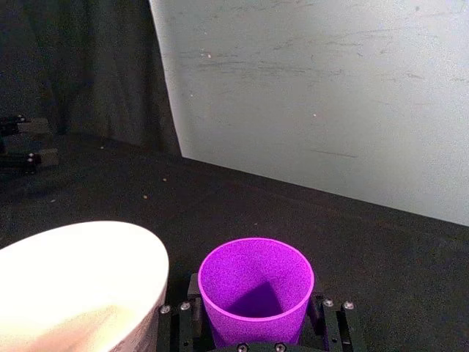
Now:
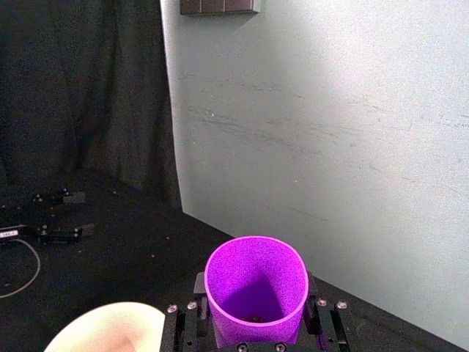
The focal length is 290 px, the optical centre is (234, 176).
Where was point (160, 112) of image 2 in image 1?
[149, 61]
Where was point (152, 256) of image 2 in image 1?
[145, 197]
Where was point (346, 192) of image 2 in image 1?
[380, 115]
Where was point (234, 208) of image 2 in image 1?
[245, 164]
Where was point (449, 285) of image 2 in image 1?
out of view
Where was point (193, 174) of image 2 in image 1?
[194, 133]
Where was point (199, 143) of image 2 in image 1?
[197, 94]
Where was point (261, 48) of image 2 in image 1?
out of view
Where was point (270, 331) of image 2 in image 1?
on the gripper
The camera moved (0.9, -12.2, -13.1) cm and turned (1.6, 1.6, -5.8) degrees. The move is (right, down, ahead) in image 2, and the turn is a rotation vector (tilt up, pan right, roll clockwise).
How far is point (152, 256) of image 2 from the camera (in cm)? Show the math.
Match in image 1: (145, 197)
Lens distortion: small
Corrected for the turn = (145, 197) rotated by (-1.6, -1.6, 5.8) degrees = (134, 196)
Parallax in y = 196 - 256 = -60 px
Pixels from centre = 196 - 176 = 20 px
Depth = (focal length × move down - pixels from centre × move ahead) / parallax = (290 × (-12.2) - 20 × (-13.1)) / (-60) = (-3538 - (-262)) / (-60) = -3276 / (-60) = 54.6 cm
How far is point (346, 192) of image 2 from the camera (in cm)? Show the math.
Match in image 1: (380, 115)
Lens distortion: small
Corrected for the turn = (380, 115) rotated by (-1.6, -1.6, 5.8) degrees = (374, 139)
Parallax in y = 139 - 192 = -53 px
Pixels from centre = 139 - 176 = -37 px
Depth = (focal length × move down - pixels from centre × move ahead) / parallax = (290 × (-12.2) - (-37) × (-13.1)) / (-53) = (-3538 - 484.7) / (-53) = -4022.7 / (-53) = 75.9 cm
